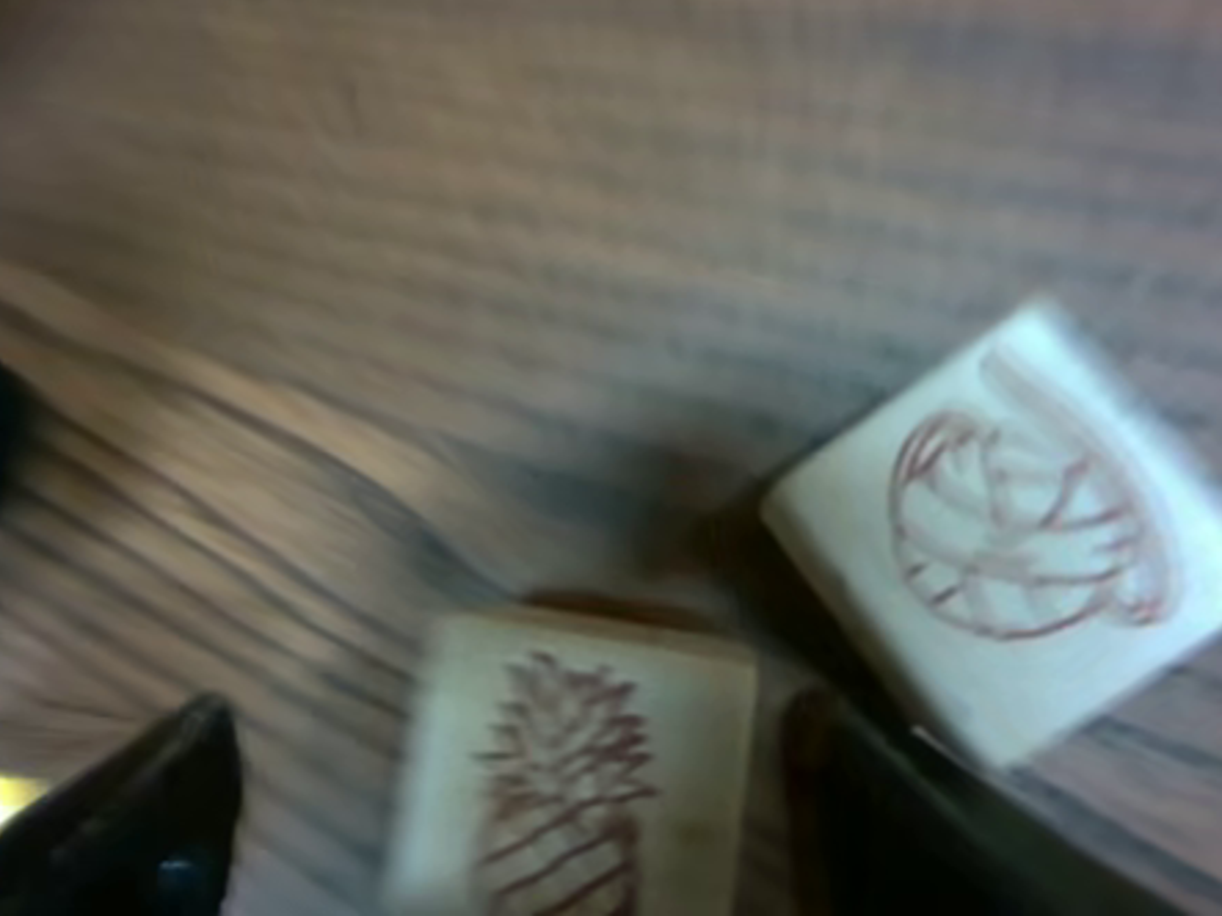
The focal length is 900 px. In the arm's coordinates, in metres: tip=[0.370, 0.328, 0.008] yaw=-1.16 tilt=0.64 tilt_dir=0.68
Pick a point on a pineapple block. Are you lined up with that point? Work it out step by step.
Pineapple block: at (575, 724)
Spot straight below the gripper: (523, 743)
Error right in the picture: about 0.007 m
Error up in the picture: about 0.004 m
Picture right, in the arm's axes = (cos(yaw), sin(yaw)) = (cos(-1.16), sin(-1.16)) = (0.399, -0.917)
Picture up, in the arm's axes = (-sin(yaw), cos(yaw)) = (0.917, 0.399)
Move = error right * picture right + error up * picture up = 0.007 * (0.399, -0.917) + 0.004 * (0.917, 0.399) = (0.006, -0.005) m
New position = tip + move = (0.370, 0.328) + (0.006, -0.005) = (0.376, 0.323) m
Distance to move = sqrt(0.006^2 + (-0.005)^2) = 0.008 m
Lined up (within 0.02 m)? 0.008 < 0.02, so yes
